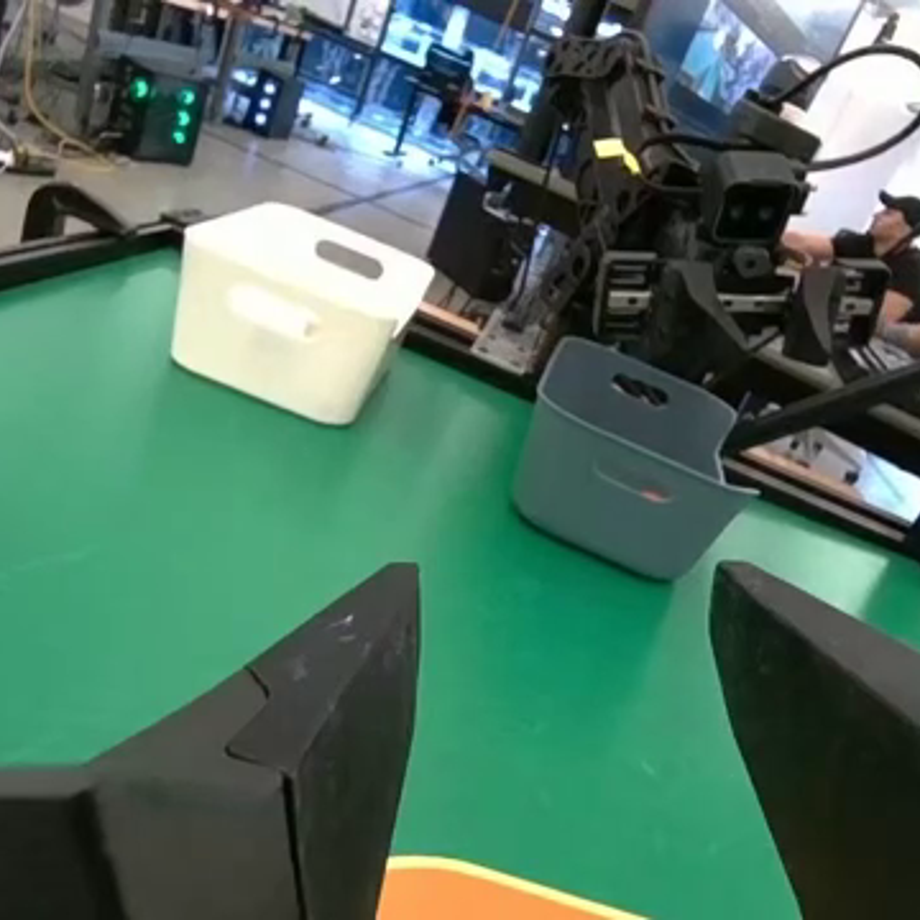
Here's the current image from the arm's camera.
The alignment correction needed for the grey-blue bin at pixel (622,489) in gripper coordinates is 6.9 cm to the right and 12.3 cm down.
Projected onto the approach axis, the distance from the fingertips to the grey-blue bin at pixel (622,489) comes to 35.9 cm.
